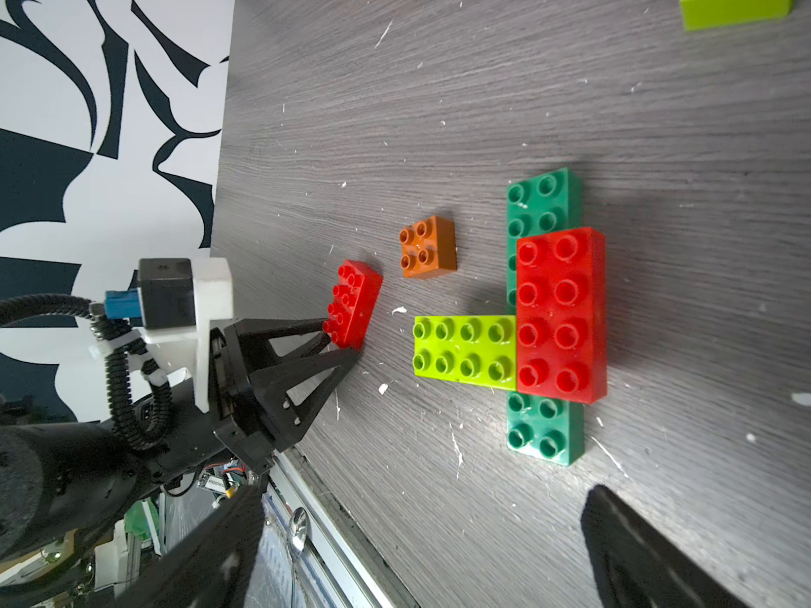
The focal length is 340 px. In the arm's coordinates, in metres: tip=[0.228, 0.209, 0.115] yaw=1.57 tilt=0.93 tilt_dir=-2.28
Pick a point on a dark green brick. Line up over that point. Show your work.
Dark green brick: at (544, 426)
Spot straight below the gripper: (562, 439)
Gap right in the picture ≈ -0.009 m
Gap up in the picture ≈ 0.004 m
Picture right, in the arm's axes = (cos(yaw), sin(yaw)) = (cos(1.57), sin(1.57)) = (0.001, 1.000)
Picture up, in the arm's axes = (-sin(yaw), cos(yaw)) = (-1.000, 0.001)
Move = gap right × picture right + gap up × picture up = -0.009 × (0.001, 1.000) + 0.004 × (-1.000, 0.001) = (-0.004, -0.009) m
Target = tip + move = (0.228, 0.209) + (-0.004, -0.009) = (0.224, 0.200) m
Distance to move = √((-0.004)² + (-0.009)²) = 0.010 m
Lined up already (within 0.02 m)? 0.010 < 0.02, so yes
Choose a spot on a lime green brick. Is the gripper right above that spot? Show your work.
Lime green brick: at (463, 350)
Spot straight below the gripper: (562, 439)
Gap right in the picture ≈ -0.042 m
Gap up in the picture ≈ 0.037 m
Picture right, in the arm's axes = (cos(yaw), sin(yaw)) = (cos(1.57), sin(1.57)) = (0.001, 1.000)
Picture up, in the arm's axes = (-sin(yaw), cos(yaw)) = (-1.000, 0.001)
Move = gap right × picture right + gap up × picture up = -0.042 × (0.001, 1.000) + 0.037 × (-1.000, 0.001) = (-0.037, -0.042) m
Target = tip + move = (0.228, 0.209) + (-0.037, -0.042) = (0.191, 0.167) m
Distance to move = √((-0.037)² + (-0.042)²) = 0.056 m
Lined up (within 0.02 m)? 0.056 ≥ 0.02, so no
